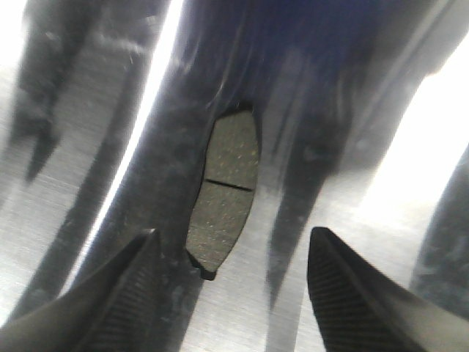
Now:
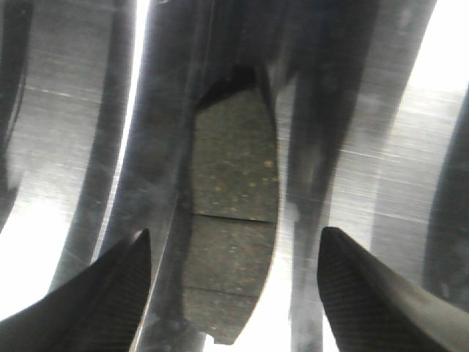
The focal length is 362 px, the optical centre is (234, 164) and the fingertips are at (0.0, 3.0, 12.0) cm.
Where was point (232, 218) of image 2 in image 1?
[226, 184]
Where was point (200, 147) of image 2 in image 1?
[215, 138]
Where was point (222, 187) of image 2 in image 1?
[224, 163]
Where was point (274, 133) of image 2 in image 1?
[259, 139]
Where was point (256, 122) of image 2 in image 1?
[249, 129]
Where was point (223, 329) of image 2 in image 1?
[210, 262]
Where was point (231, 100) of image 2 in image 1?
[238, 115]
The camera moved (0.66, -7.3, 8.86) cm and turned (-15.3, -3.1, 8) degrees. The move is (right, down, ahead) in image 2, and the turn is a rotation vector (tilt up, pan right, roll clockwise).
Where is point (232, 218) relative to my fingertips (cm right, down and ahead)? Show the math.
In image 1: (226, 184)
Lens distortion: small
With the camera's turn undone = (226, 184) rotated by (15.3, 3.1, -8) degrees = (242, 86)
Shift in y = 86 - 218 = -132 px
Pixels from centre = 86 - 164 = -78 px
Depth = (focal length * move down - pixels from centre * move ahead) / shift = (362 * (-7.3) - (-78) * 8.86) / (-132) = (-2642.6 - (-691.08)) / (-132) = -1951.52 / (-132) = 14.8 cm
Right of the camera = (x - centre x) * depth / focal length = (232 - 234) * 14.8 / 362 = -0.1 cm
Down from the camera = (y - centre y) * depth / focal length = (218 - 164) * 14.8 / 362 = 2.2 cm
Offset = (right, down, depth) - fingertips = (-0.1, 2.2, 14.8) - (0.0, 3.0, 12.0) = (-0.1, -0.8, 2.8) cm
If I closed now, would that point be between the fingertips? no
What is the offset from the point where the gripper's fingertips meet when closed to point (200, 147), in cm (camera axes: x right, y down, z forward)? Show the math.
In image 1: (215, 138)
Lens distortion: small
With the camera's turn undone = (215, 138) rotated by (15.3, 3.1, -8) degrees = (223, 39)
Shift in y = 39 - 147 = -108 px
Pixels from centre = 39 - 164 = -125 px
Depth = (focal length * move down - pixels from centre * move ahead) / shift = (362 * (-7.3) - (-125) * 8.86) / (-108) = (-2642.6 - (-1107.5)) / (-108) = -1535.1 / (-108) = 14.2 cm
Right of the camera = (x - centre x) * depth / focal length = (200 - 234) * 14.2 / 362 = -1.3 cm
Down from the camera = (y - centre y) * depth / focal length = (147 - 164) * 14.2 / 362 = -0.7 cm
Offset = (right, down, depth) - fingertips = (-1.3, -0.7, 14.2) - (0.0, 3.0, 12.0) = (-1.3, -3.7, 2.2) cm
If I closed now, would that point be between the fingertips? no
